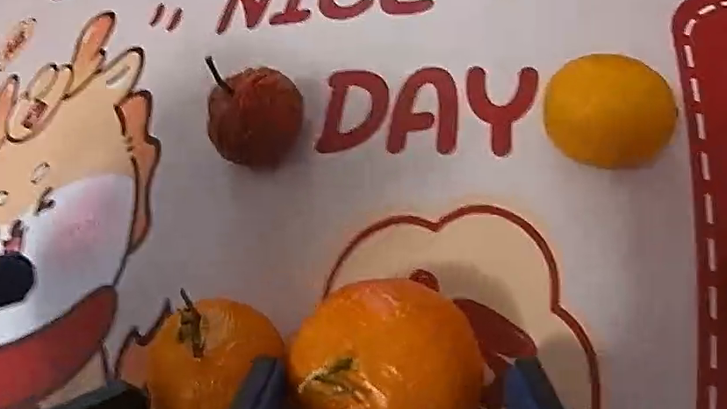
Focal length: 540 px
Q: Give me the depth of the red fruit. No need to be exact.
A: Its depth is about 6 inches.
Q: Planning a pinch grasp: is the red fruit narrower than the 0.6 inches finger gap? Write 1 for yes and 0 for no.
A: 0
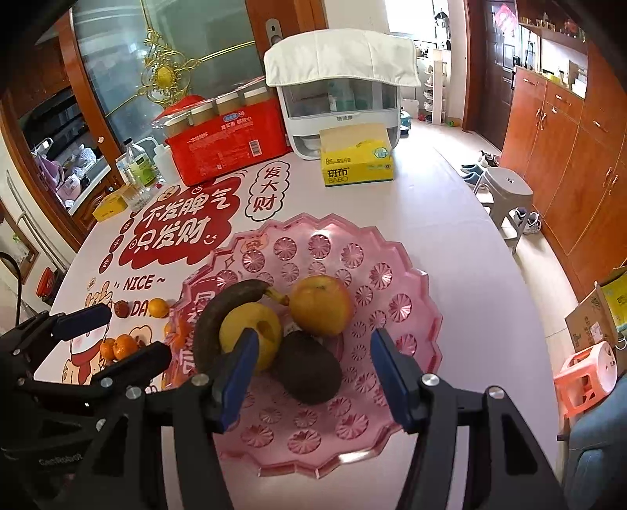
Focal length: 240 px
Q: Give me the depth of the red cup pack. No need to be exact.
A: Its depth is about 20 inches.
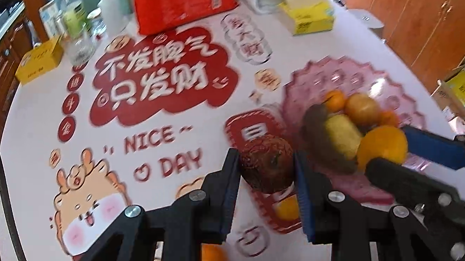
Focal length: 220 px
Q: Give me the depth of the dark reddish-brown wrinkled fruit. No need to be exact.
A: Its depth is about 4 inches.
